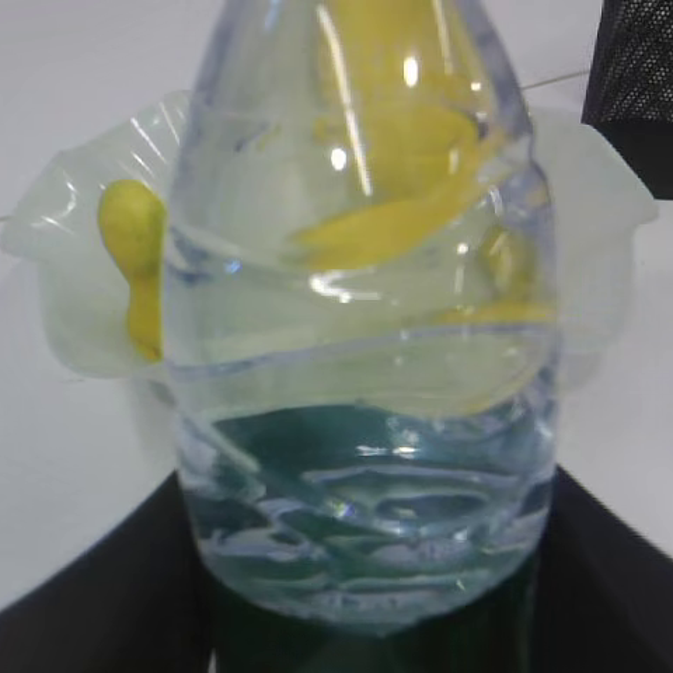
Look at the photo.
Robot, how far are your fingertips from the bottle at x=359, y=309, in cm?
15.6 centimeters
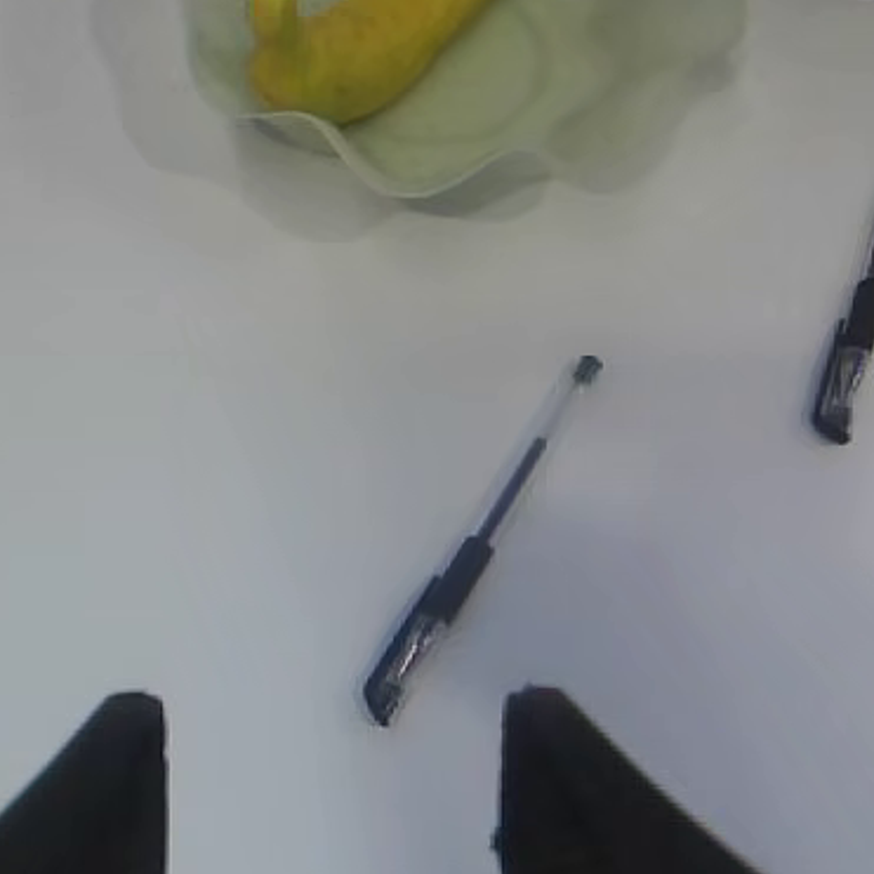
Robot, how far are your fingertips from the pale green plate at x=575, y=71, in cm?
40.8 centimeters
